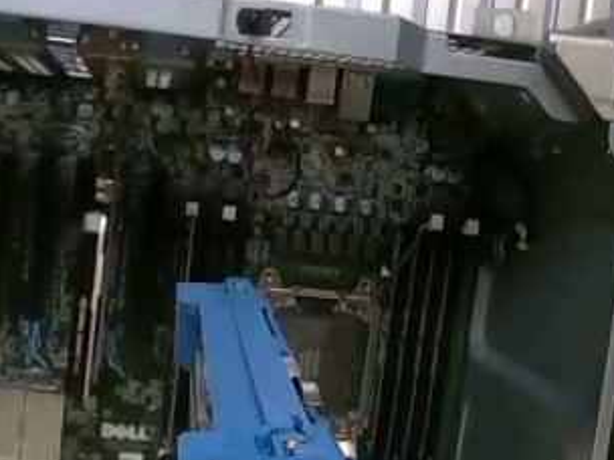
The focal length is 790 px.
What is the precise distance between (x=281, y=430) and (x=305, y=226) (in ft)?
1.04

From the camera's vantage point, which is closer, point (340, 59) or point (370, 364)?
point (340, 59)

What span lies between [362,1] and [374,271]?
157mm

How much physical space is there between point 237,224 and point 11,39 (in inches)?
6.63

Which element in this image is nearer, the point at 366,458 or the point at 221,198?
the point at 221,198

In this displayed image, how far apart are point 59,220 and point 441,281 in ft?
0.72

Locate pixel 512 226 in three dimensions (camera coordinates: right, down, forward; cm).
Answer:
(10.7, -0.1, 43.8)

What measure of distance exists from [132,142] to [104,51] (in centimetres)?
11.2

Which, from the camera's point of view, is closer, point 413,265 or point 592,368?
point 592,368

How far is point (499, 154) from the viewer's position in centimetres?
45.6

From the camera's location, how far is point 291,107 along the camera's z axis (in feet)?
1.44

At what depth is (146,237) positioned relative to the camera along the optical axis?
429 mm

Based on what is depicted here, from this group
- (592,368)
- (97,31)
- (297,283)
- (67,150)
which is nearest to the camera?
(97,31)

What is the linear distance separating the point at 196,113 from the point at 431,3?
156mm

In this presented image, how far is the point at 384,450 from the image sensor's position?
465 millimetres

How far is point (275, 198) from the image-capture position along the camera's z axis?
1.451 ft

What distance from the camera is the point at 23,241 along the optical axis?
0.41 m

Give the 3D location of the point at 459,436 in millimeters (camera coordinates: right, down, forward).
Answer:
(87, 120, 473)

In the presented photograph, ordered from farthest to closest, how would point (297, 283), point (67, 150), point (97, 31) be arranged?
point (297, 283)
point (67, 150)
point (97, 31)

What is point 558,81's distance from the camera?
12.90 inches

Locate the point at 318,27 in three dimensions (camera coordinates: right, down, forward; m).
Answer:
(0.003, -0.074, 0.291)

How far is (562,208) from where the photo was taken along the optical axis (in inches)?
15.21

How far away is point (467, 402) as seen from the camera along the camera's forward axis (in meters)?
0.47
